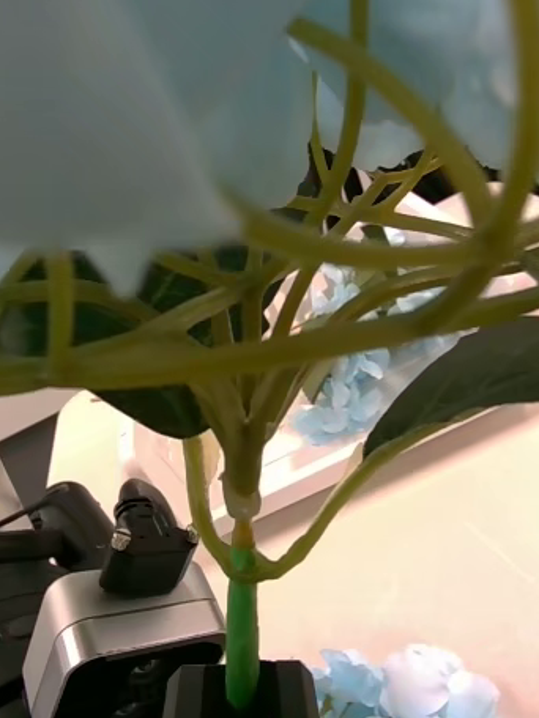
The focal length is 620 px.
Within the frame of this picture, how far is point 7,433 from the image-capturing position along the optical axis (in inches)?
101.77

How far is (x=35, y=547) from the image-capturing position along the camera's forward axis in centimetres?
25.0

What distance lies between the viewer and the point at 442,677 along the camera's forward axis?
1.036ft

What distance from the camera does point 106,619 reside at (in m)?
0.135

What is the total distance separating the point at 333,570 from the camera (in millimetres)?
491

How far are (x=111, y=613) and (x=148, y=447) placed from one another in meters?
0.432

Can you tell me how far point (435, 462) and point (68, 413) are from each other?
0.569m

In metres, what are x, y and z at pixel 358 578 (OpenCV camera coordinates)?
(0.068, 0.169, 0.477)

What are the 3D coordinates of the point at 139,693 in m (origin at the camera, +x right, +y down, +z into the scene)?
(-0.032, 0.082, 0.147)

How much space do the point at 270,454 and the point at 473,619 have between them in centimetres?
25.8

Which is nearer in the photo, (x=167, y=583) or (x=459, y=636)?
(x=167, y=583)

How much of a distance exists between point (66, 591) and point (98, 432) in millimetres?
708

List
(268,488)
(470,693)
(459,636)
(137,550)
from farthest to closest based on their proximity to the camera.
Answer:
(268,488)
(459,636)
(470,693)
(137,550)

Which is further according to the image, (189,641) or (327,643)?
(327,643)

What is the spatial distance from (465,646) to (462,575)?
0.173 ft

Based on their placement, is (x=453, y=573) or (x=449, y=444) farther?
(x=449, y=444)

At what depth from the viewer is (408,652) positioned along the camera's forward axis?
331 mm

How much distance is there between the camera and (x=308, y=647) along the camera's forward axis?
448 millimetres

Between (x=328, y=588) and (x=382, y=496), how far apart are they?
93mm

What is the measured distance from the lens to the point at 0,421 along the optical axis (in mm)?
2553

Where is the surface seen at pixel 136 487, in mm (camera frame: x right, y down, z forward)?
(-35, 34, 162)

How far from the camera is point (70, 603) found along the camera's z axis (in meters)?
0.135

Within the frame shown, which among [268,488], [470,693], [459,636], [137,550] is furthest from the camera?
[268,488]
